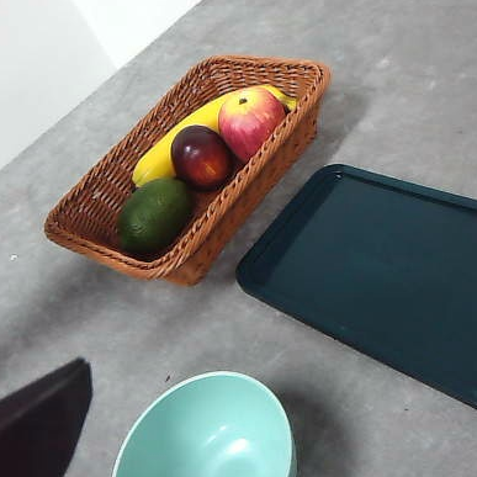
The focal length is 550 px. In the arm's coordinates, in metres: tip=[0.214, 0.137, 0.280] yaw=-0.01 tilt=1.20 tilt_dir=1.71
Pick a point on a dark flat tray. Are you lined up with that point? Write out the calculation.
Dark flat tray: at (420, 281)
Going straight down, the gripper lands: below the image
Error right in the image ≈ 0.018 m
Error up in the image ≈ 0.223 m
Image right, in the arm's axes = (cos(yaw), sin(yaw)) = (cos(-0.01), sin(-0.01)) = (1.000, -0.010)
Image up, in the arm's axes = (-sin(yaw), cos(yaw)) = (0.010, 1.000)
Move = error right × image right + error up × image up = 0.018 × (1.000, -0.010) + 0.223 × (0.010, 1.000) = (0.020, 0.223) m
Target = tip + move = (0.214, 0.137) + (0.020, 0.223) = (0.234, 0.360) m
Length of the move = √(0.020² + 0.223²) = 0.224 m
Lined up (within 0.02 m)? 0.224 ≥ 0.02, so no
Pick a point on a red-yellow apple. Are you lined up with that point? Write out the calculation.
Red-yellow apple: at (249, 120)
Going straight down, the gripper lands: below the image
Error right in the image ≈ -0.106 m
Error up in the image ≈ 0.401 m
Image right, in the arm's axes = (cos(yaw), sin(yaw)) = (cos(-0.01), sin(-0.01)) = (1.000, -0.010)
Image up, in the arm's axes = (-sin(yaw), cos(yaw)) = (0.010, 1.000)
Move = error right × image right + error up × image up = -0.106 × (1.000, -0.010) + 0.401 × (0.010, 1.000) = (-0.102, 0.402) m
Target = tip + move = (0.214, 0.137) + (-0.102, 0.402) = (0.112, 0.539) m
Length of the move = √((-0.102)² + 0.402²) = 0.415 m
Lined up (within 0.02 m)? 0.415 ≥ 0.02, so no
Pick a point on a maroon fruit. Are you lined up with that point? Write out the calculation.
Maroon fruit: at (201, 154)
Going straight down, the gripper lands: below the image
Error right in the image ≈ -0.160 m
Error up in the image ≈ 0.380 m
Image right, in the arm's axes = (cos(yaw), sin(yaw)) = (cos(-0.01), sin(-0.01)) = (1.000, -0.010)
Image up, in the arm's axes = (-sin(yaw), cos(yaw)) = (0.010, 1.000)
Move = error right × image right + error up × image up = -0.160 × (1.000, -0.010) + 0.380 × (0.010, 1.000) = (-0.156, 0.382) m
Target = tip + move = (0.214, 0.137) + (-0.156, 0.382) = (0.058, 0.519) m
Length of the move = √((-0.156)² + 0.382²) = 0.413 m
Lined up (within 0.02 m)? 0.413 ≥ 0.02, so no
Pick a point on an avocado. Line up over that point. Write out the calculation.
Avocado: at (152, 217)
Going straight down, the gripper lands: below the image
Error right in the image ≈ -0.206 m
Error up in the image ≈ 0.316 m
Image right, in the arm's axes = (cos(yaw), sin(yaw)) = (cos(-0.01), sin(-0.01)) = (1.000, -0.010)
Image up, in the arm's axes = (-sin(yaw), cos(yaw)) = (0.010, 1.000)
Move = error right × image right + error up × image up = -0.206 × (1.000, -0.010) + 0.316 × (0.010, 1.000) = (-0.203, 0.318) m
Target = tip + move = (0.214, 0.137) + (-0.203, 0.318) = (0.011, 0.455) m
Length of the move = √((-0.203)² + 0.318²) = 0.377 m
Lined up to begin with (within 0.02 m)? 0.377 ≥ 0.02, so no
